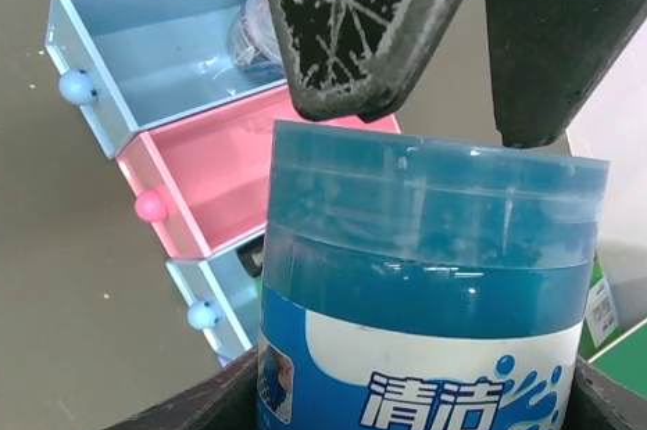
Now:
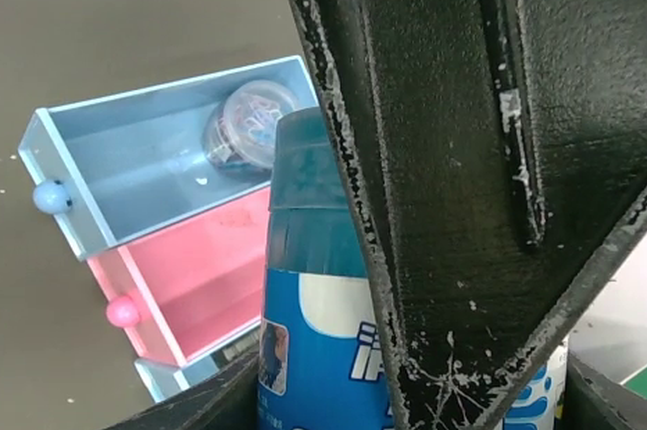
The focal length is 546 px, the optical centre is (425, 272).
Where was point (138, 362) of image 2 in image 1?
[168, 262]
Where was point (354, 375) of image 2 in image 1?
moved
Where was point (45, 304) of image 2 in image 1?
[77, 199]
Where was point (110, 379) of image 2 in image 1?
[142, 277]
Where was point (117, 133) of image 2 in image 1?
[142, 32]
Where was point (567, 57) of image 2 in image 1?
out of view
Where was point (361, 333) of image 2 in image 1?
moved
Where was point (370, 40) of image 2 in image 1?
out of view
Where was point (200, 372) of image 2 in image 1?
[229, 276]
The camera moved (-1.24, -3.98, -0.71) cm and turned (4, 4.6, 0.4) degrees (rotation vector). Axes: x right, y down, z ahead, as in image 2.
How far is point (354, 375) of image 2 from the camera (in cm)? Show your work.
Same point in image 1: it moved, so can't triangulate
Depth by eye ~ 9.0 cm
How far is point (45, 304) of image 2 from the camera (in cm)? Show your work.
Same point in image 1: (77, 199)
Lens distortion: too large to triangulate
Depth by eye ~ 32.3 cm
